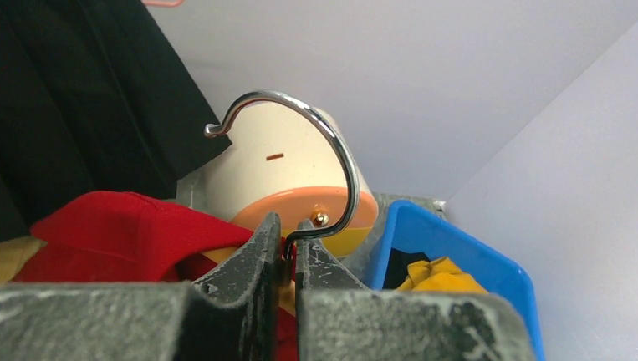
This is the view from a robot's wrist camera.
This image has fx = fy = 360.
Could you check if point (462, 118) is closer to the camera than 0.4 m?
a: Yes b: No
b: No
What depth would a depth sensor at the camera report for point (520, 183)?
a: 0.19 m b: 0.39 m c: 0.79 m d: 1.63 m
c: 0.79 m
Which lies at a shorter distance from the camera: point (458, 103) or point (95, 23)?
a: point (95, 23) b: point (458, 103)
a: point (95, 23)
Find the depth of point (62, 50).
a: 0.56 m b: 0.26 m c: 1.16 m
b: 0.26 m
